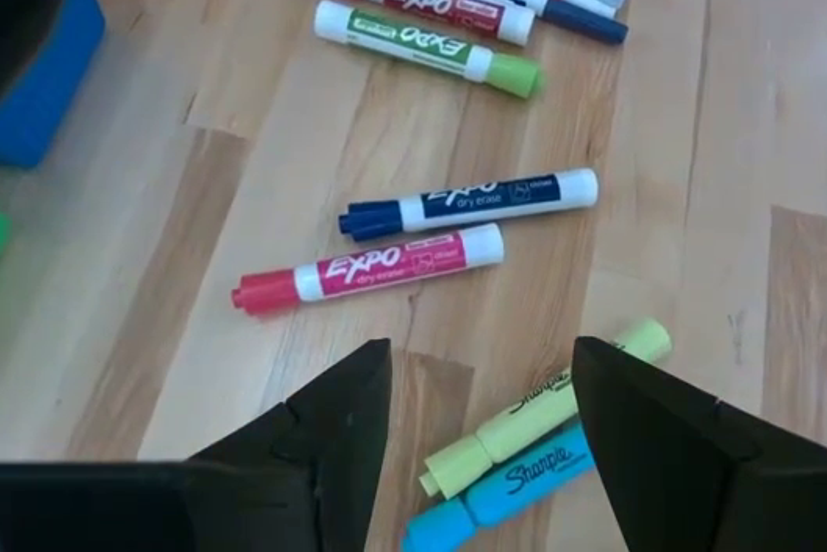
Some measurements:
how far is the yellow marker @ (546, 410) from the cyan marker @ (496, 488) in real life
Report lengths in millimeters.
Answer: Approximately 37 millimeters.
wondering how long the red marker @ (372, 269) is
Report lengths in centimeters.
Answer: Around 12.0 centimeters long.
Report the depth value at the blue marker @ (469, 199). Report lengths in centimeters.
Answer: Around 23.2 centimeters.
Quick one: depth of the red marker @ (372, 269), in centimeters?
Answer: 22.1 centimeters or so.
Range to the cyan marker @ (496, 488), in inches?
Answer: That's 7.8 inches.
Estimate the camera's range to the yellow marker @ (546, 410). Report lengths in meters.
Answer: 0.208 meters, roughly.
